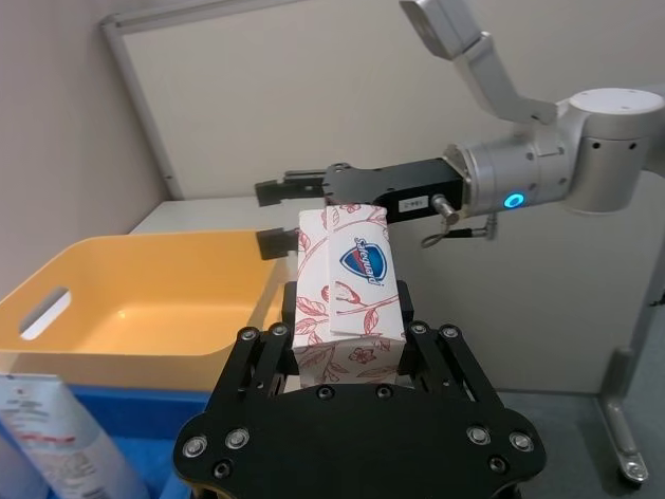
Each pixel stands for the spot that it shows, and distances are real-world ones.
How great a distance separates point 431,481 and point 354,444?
0.020m

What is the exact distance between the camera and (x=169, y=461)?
0.404 meters

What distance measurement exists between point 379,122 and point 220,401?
2.289 feet

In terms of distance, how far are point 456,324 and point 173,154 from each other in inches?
29.28

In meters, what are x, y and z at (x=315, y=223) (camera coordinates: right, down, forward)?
(-0.007, -0.010, 0.168)

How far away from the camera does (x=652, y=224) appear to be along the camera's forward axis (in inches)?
31.28

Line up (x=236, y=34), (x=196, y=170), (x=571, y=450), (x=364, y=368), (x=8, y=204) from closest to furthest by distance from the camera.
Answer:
(x=364, y=368)
(x=8, y=204)
(x=236, y=34)
(x=196, y=170)
(x=571, y=450)

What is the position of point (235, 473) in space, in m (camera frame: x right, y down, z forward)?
(-0.022, 0.051, 0.094)

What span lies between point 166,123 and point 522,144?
715 mm

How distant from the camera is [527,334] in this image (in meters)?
0.991

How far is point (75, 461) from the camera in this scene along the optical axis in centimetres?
28.4

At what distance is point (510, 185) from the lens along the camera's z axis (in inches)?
11.65

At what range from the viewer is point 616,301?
0.903 m

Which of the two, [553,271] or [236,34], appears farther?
[553,271]

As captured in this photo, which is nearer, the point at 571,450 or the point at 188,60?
the point at 188,60

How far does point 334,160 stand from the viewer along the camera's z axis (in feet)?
2.644

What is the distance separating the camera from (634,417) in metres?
1.131

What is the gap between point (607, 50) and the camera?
2.097 feet

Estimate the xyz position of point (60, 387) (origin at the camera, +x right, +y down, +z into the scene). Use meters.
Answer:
(-0.167, 0.085, 0.252)

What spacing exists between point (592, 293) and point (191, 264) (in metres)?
0.844

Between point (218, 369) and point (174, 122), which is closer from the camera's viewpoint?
point (218, 369)

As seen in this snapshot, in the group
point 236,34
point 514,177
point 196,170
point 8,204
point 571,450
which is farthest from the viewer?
point 571,450

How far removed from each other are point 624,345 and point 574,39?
712mm
